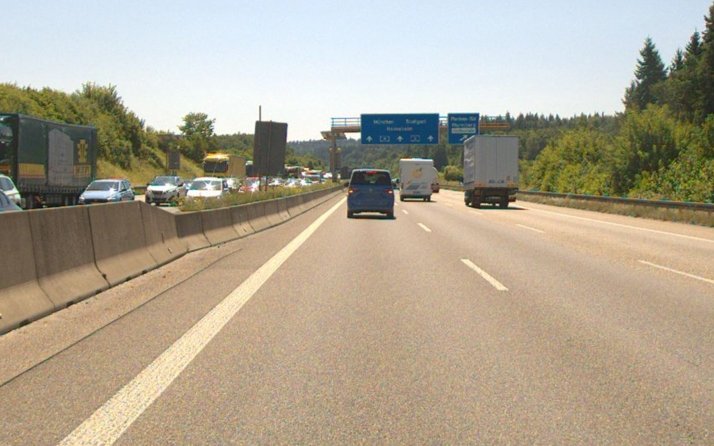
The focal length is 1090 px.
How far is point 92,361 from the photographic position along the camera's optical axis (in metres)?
9.28

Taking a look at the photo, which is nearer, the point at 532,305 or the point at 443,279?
the point at 532,305

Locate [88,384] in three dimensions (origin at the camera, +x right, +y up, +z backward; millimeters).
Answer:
(-2007, -1151, -8280)

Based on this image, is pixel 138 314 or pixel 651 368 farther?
pixel 138 314

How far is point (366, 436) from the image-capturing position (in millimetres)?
6648

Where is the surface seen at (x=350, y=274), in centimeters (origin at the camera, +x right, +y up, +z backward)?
(-10, -80, -1800)

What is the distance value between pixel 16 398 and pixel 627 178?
6511cm

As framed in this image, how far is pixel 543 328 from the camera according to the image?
453 inches

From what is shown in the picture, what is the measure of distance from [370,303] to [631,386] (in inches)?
228

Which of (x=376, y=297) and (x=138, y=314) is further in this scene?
(x=376, y=297)

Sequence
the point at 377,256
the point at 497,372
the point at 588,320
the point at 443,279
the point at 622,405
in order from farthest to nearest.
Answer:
the point at 377,256
the point at 443,279
the point at 588,320
the point at 497,372
the point at 622,405

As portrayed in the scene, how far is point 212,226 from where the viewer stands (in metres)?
25.3

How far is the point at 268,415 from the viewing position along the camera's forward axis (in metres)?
7.24

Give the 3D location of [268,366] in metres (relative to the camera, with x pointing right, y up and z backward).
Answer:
(-0.73, -1.13, -9.08)

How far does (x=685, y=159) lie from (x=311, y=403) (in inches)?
2150

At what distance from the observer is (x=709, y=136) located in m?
59.2

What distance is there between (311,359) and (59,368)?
81.8 inches

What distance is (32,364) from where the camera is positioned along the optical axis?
9205 mm

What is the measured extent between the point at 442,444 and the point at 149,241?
13.3 meters

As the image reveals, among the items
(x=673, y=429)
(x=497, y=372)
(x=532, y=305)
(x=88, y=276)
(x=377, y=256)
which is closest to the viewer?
(x=673, y=429)

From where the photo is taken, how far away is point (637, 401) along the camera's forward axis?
774 cm

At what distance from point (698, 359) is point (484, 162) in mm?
51819

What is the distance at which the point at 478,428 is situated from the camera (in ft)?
22.7
